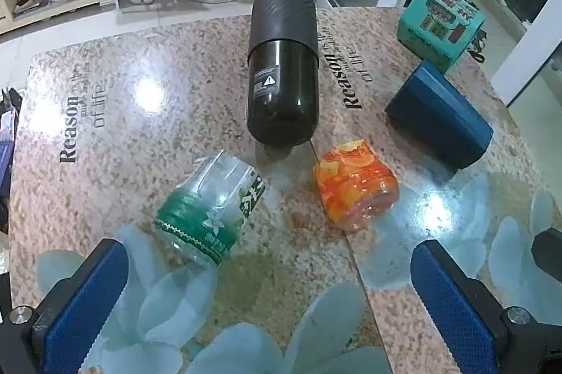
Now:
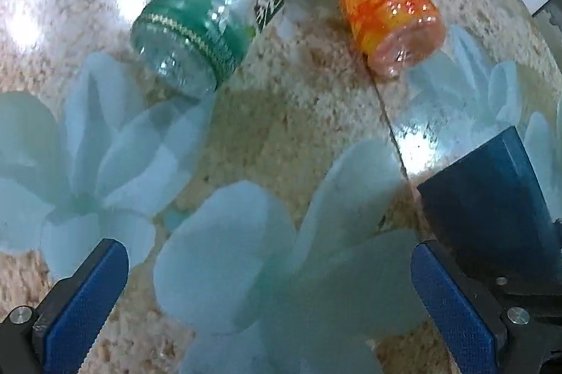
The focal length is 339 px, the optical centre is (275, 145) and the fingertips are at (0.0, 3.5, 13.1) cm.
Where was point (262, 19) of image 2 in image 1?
[248, 208]
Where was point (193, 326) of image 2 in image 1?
out of view
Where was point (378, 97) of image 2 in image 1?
[347, 247]
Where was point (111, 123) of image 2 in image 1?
[144, 282]
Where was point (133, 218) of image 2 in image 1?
[166, 348]
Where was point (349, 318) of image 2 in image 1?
out of view
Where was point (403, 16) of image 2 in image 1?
[359, 195]
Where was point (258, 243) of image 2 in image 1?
[255, 364]
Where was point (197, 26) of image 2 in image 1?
[198, 232]
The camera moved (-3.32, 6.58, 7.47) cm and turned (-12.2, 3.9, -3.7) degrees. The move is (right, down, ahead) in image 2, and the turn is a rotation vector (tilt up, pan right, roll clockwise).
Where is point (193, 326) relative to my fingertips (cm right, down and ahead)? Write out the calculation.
Match in image 1: out of view, so can't triangulate
Estimated depth: about 16.5 cm
Right of the camera: about -4.5 cm
Down from the camera: about 10.1 cm
From the fingertips = (right, down, depth) - fingertips = (-4.5, 10.1, 16.5) - (0.0, 3.5, 13.1) = (-4.5, 6.6, 3.4) cm
Would closing now pinch that exact spot? no
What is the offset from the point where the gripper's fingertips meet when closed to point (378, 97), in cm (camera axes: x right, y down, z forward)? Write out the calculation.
Match in image 1: (347, 247)
Lens distortion: too large to triangulate
Estimated depth: about 23.7 cm
Right of the camera: about 7.5 cm
Down from the camera: about -3.5 cm
From the fingertips = (right, down, depth) - fingertips = (7.5, -3.5, 23.7) - (0.0, 3.5, 13.1) = (7.5, -7.0, 10.6) cm
Would closing now pinch that exact spot? no
